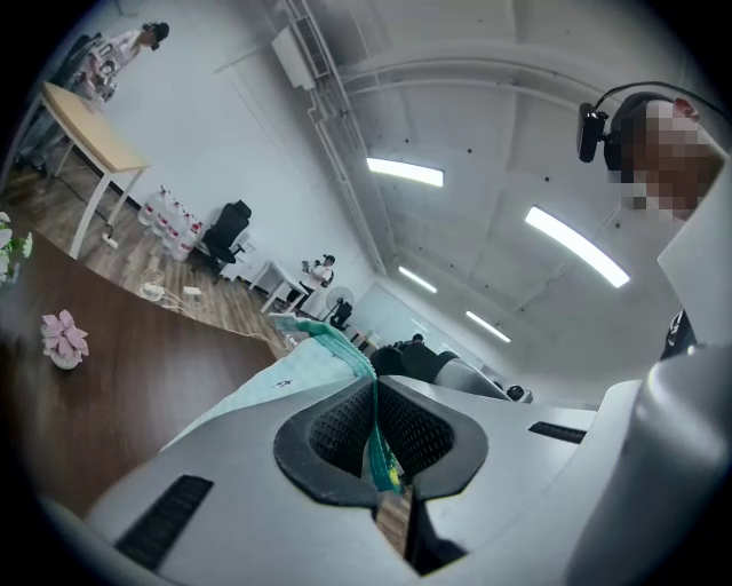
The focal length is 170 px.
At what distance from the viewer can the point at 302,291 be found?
3.048 metres

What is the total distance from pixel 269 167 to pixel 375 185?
187.6cm

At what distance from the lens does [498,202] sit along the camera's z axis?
7.097 feet

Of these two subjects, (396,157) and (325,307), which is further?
(325,307)

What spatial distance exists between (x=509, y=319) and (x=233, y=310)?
637.8 centimetres

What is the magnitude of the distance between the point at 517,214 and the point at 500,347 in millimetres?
4004

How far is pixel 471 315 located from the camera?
3.925 metres

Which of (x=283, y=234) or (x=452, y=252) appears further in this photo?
(x=452, y=252)

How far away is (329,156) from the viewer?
2.498 m

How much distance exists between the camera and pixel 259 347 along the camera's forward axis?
25.95 inches

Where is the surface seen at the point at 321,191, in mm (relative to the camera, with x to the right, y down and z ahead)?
(-1032, -2071, 3197)

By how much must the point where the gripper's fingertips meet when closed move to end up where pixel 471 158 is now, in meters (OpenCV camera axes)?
(1.407, -1.960, 1.788)

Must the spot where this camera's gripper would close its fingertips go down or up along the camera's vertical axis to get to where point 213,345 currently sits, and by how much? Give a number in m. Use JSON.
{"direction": "down", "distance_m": 0.120}

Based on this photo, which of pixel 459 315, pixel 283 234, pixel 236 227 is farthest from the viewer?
pixel 459 315

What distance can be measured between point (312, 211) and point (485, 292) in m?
4.772

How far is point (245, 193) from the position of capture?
2.210 meters

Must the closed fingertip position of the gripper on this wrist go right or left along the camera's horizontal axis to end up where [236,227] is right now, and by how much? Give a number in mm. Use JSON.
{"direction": "left", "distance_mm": 2169}

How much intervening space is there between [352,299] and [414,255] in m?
2.326

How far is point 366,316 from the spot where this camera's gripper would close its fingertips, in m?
5.547

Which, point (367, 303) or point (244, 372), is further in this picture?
point (367, 303)

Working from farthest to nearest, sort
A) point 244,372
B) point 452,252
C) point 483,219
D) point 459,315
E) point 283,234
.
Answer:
point 459,315 → point 452,252 → point 283,234 → point 483,219 → point 244,372

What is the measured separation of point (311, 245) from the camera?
3.768 metres

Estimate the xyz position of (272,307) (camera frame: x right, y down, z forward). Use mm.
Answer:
(-2049, 309, 3281)

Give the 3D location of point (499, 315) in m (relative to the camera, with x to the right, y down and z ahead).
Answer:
(3.821, 0.693, 4.519)

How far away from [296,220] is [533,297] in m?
5.255

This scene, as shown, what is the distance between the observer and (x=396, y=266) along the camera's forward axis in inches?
237.02

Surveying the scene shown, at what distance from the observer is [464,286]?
4.442 metres
